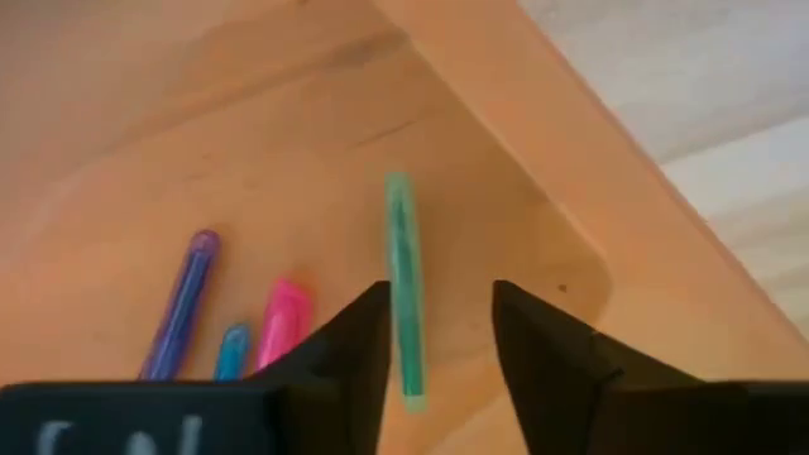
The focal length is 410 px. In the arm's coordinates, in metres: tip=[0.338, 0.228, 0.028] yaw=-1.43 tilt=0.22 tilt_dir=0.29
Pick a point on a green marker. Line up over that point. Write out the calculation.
Green marker: pixel (403, 285)
Spot straight below the gripper: (439, 271)
Gap right in the picture ≈ -0.013 m
Gap up in the picture ≈ -0.005 m
Picture right, in the arm's axes = (cos(yaw), sin(yaw)) = (cos(-1.43), sin(-1.43)) = (0.140, -0.990)
Picture up, in the arm's axes = (-sin(yaw), cos(yaw)) = (0.990, 0.140)
Move = gap right × picture right + gap up × picture up = -0.013 × (0.140, -0.990) + (-0.005) × (0.990, 0.140) = (-0.007, 0.012) m
Goal = tip + move = (0.338, 0.228) + (-0.007, 0.012) = (0.331, 0.240) m
Length of the move = √((-0.007)² + 0.012²) = 0.014 m
Lined up before moving (within 0.02 m)? 0.014 < 0.02, so yes
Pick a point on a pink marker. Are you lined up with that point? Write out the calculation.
Pink marker: pixel (283, 321)
Spot straight below the gripper: (439, 271)
Gap right in the picture ≈ -0.055 m
Gap up in the picture ≈ -0.017 m
Picture right, in the arm's axes = (cos(yaw), sin(yaw)) = (cos(-1.43), sin(-1.43)) = (0.140, -0.990)
Picture up, in the arm's axes = (-sin(yaw), cos(yaw)) = (0.990, 0.140)
Move = gap right × picture right + gap up × picture up = -0.055 × (0.140, -0.990) + (-0.017) × (0.990, 0.140) = (-0.025, 0.052) m
Goal = tip + move = (0.338, 0.228) + (-0.025, 0.052) = (0.313, 0.280) m
Length of the move = √((-0.025)² + 0.052²) = 0.058 m
Lined up (within 0.02 m)? 0.058 ≥ 0.02, so no
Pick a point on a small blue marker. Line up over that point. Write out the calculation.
Small blue marker: pixel (233, 350)
Spot straight below the gripper: (439, 271)
Gap right in the picture ≈ -0.077 m
Gap up in the picture ≈ -0.031 m
Picture right, in the arm's axes = (cos(yaw), sin(yaw)) = (cos(-1.43), sin(-1.43)) = (0.140, -0.990)
Picture up, in the arm's axes = (-sin(yaw), cos(yaw)) = (0.990, 0.140)
Move = gap right × picture right + gap up × picture up = -0.077 × (0.140, -0.990) + (-0.031) × (0.990, 0.140) = (-0.041, 0.072) m
Goal = tip + move = (0.338, 0.228) + (-0.041, 0.072) = (0.297, 0.300) m
Length of the move = √((-0.041)² + 0.072²) = 0.083 m
Lined up before moving (within 0.02 m)? 0.083 ≥ 0.02, so no
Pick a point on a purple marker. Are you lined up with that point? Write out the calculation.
Purple marker: pixel (186, 301)
Spot straight below the gripper: (439, 271)
Gap right in the picture ≈ -0.091 m
Gap up in the picture ≈ -0.011 m
Picture right, in the arm's axes = (cos(yaw), sin(yaw)) = (cos(-1.43), sin(-1.43)) = (0.140, -0.990)
Picture up, in the arm's axes = (-sin(yaw), cos(yaw)) = (0.990, 0.140)
Move = gap right × picture right + gap up × picture up = -0.091 × (0.140, -0.990) + (-0.011) × (0.990, 0.140) = (-0.024, 0.089) m
Goal = tip + move = (0.338, 0.228) + (-0.024, 0.089) = (0.314, 0.317) m
Length of the move = √((-0.024)² + 0.089²) = 0.092 m
Lined up (within 0.02 m)? 0.092 ≥ 0.02, so no
